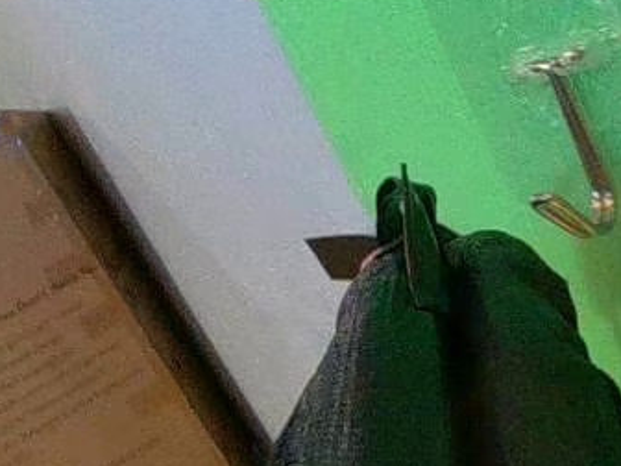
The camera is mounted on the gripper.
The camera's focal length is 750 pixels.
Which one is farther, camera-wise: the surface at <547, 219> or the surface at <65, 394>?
The surface at <65, 394>.
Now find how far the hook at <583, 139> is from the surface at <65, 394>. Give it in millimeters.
548 millimeters.
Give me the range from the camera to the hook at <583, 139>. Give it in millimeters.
108 millimeters.
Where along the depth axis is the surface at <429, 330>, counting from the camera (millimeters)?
72 millimeters.
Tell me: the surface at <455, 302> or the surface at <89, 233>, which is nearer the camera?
The surface at <455, 302>.
